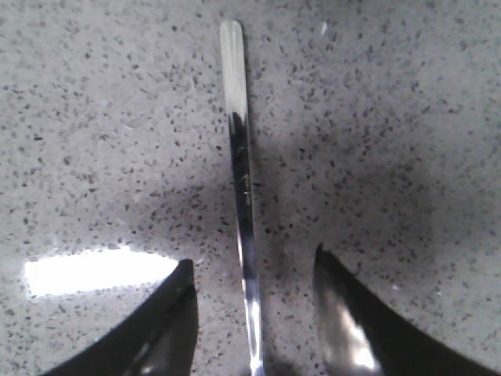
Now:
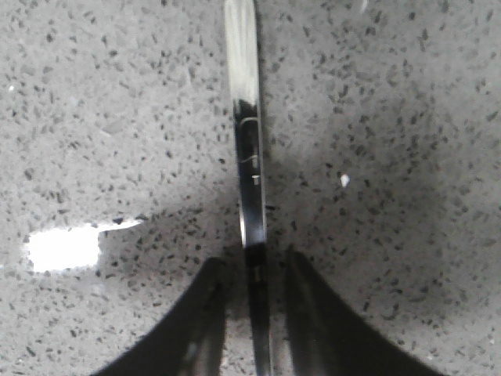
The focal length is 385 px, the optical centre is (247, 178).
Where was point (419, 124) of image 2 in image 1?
[370, 116]
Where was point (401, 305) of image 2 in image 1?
[363, 263]
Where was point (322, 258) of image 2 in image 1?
[299, 225]
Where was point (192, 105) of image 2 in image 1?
[195, 105]
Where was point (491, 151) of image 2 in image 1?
[427, 137]
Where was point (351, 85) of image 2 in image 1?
[316, 88]
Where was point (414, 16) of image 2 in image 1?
[361, 36]
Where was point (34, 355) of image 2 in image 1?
[64, 311]
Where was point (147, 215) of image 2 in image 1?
[159, 192]
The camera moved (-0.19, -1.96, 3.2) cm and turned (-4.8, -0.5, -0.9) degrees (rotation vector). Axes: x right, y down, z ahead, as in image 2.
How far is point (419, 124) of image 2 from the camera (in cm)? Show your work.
In image 1: (370, 116)
Lens distortion: small
Corrected for the turn = (370, 116) rotated by (4.8, 0.5, 0.9) degrees = (377, 84)
Parallax in x = 377 - 419 = -42 px
Pixels from centre = 377 - 247 = 130 px
Depth = (focal length * move right - pixels from centre * move ahead) / parallax = (385 * (-0.19) - 130 * 3.2) / (-42) = (-73.15 - 416) / (-42) = -489.15 / (-42) = 11.6 cm
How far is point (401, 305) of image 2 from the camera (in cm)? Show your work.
In image 1: (363, 263)
Lens distortion: small
Corrected for the turn = (363, 263) rotated by (4.8, 0.5, 0.9) degrees = (364, 232)
Parallax in y = 232 - 305 = -73 px
Pixels from centre = 232 - 178 = 54 px
Depth = (focal length * move down - pixels from centre * move ahead) / parallax = (385 * (-1.96) - 54 * 3.2) / (-73) = (-754.6 - 172.8) / (-73) = -927.4 / (-73) = 12.7 cm
